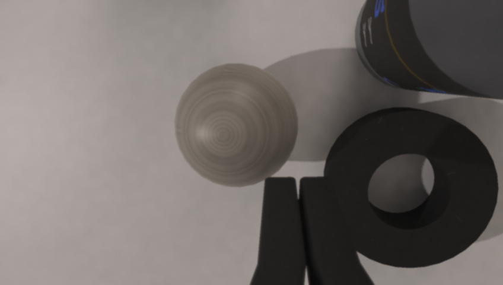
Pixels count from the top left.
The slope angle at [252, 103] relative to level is 37°.
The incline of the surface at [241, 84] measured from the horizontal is 48°.
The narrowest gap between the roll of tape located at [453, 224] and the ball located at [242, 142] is 1.7 centimetres.
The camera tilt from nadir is 13°.
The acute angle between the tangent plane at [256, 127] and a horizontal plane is 24°.
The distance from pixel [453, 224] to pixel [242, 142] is 9.4 centimetres.
